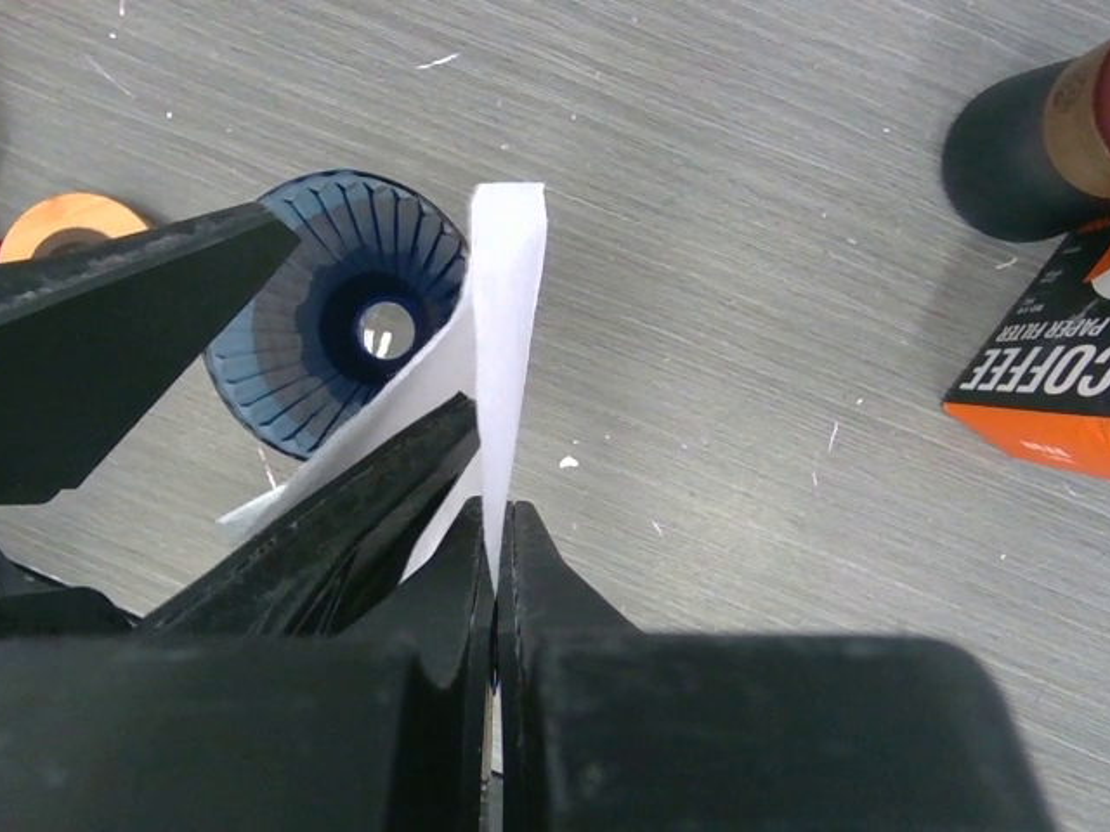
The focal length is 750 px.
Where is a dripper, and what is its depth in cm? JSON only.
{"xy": [339, 312], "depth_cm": 30.1}
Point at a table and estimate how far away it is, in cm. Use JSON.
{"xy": [757, 208], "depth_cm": 42.6}
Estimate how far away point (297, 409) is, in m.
0.265
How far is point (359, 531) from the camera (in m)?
0.113
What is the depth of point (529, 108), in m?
0.426
